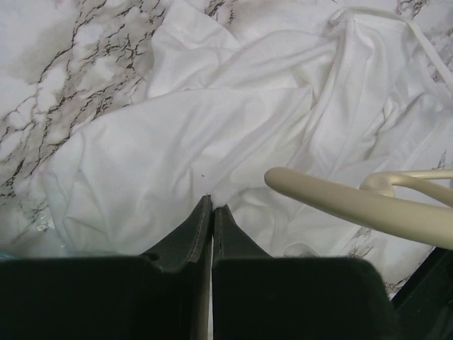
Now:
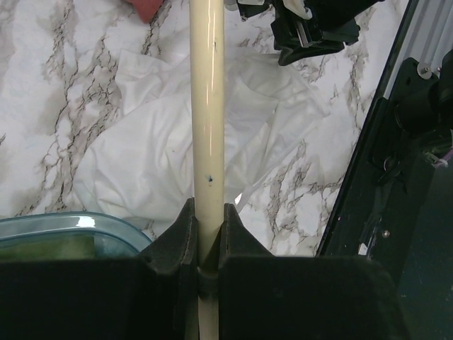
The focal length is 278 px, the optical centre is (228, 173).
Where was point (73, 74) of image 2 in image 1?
[97, 7]
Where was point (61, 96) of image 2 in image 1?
[66, 33]
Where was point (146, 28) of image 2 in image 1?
out of view
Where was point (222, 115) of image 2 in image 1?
moved
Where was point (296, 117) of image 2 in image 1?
hidden
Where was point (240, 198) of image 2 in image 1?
hidden
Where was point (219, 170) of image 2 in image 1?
moved
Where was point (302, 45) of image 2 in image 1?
out of view
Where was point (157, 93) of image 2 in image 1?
[204, 80]
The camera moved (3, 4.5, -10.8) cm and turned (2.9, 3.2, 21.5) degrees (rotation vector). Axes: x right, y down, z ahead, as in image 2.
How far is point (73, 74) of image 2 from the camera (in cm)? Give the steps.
Same point in image 1: (97, 7)
Lens distortion: small
With the camera's turn undone = (97, 7) rotated by (-2.9, -3.2, -21.5) degrees = (31, 82)
Disparity in x = 31 - 73 = -42 px
Pixels from centre = 31 - 228 = -197 px
Depth = (focal length * move right - pixels from centre * move ahead) / disparity = (278 * 3 - (-197) * (-10.8)) / (-42) = (834 - 2127.6) / (-42) = -1293.6 / (-42) = 30.8 cm
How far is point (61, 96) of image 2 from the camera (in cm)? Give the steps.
Same point in image 1: (66, 33)
Lens distortion: small
With the camera's turn undone = (66, 33) rotated by (-2.9, -3.2, -21.5) degrees = (9, 117)
Disparity in x = 9 - 61 = -52 px
Pixels from centre = 9 - 228 = -219 px
Depth = (focal length * move right - pixels from centre * move ahead) / disparity = (278 * 3 - (-219) * (-10.8)) / (-52) = (834 - 2365.2) / (-52) = -1531.2 / (-52) = 29.4 cm
